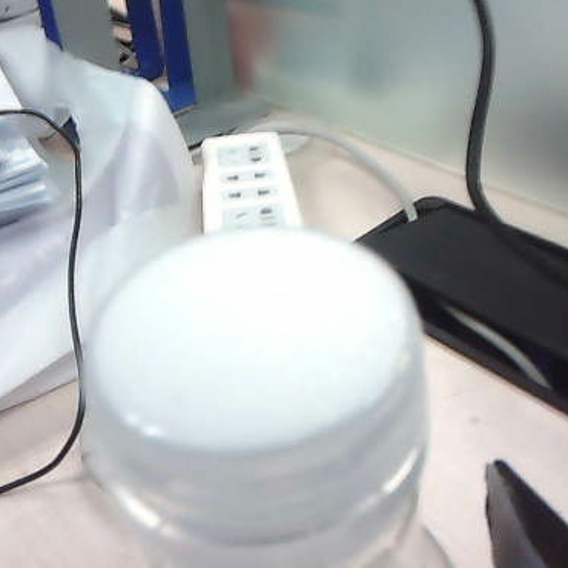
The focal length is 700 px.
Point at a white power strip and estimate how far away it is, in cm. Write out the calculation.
Position in the image: (247, 191)
Opposite edges: (203, 184), (289, 178)
Span in the image = √((289 − 203)² + (184 − 178)²) = 86 px
Physical span ≈ 5.3 cm
Depth = focal length × physical span ÷ span in the image = 700 × 5.3 ÷ 86 = 43.1 cm
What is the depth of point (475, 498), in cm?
27.8
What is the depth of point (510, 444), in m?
0.30
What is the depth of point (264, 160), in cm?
45.3
